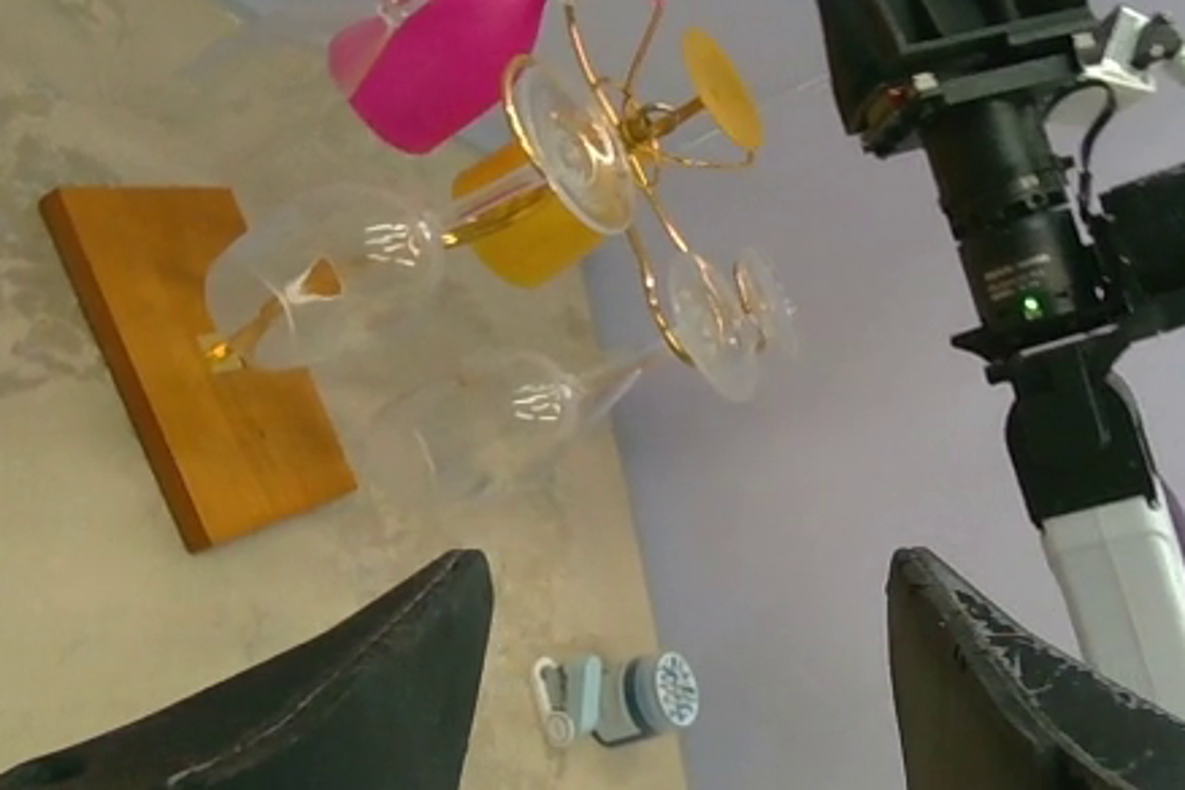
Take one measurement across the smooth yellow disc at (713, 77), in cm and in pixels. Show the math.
Actual span ~ 7.3 cm
Edges: (684, 33), (759, 146)
Span in pixels = sqrt((759 - 684)**2 + (146 - 33)**2) = 136 px
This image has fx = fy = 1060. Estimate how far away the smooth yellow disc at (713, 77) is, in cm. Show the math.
Depth = focal length * actual span / span in pixels = 1060 * 7.3 / 136 = 56.9 cm
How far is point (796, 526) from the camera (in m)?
0.974
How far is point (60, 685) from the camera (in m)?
0.496
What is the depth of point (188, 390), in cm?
59.1
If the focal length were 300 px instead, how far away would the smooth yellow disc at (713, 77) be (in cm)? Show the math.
Depth = focal length * actual span / span in pixels = 300 * 7.3 / 136 = 16.1 cm
